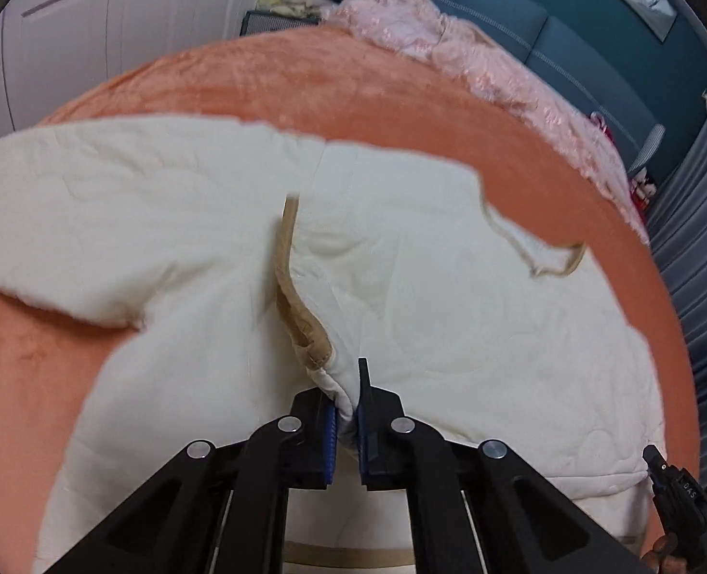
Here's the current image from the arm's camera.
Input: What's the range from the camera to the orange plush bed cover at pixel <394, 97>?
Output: Somewhere near 45.2cm.
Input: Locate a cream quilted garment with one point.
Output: <163, 217>
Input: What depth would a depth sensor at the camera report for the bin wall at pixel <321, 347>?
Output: This photo doesn't show any bin wall.
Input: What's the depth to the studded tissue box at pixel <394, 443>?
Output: I can't spot any studded tissue box.
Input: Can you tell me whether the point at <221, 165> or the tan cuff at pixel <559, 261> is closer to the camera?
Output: The nearer one is the point at <221, 165>.
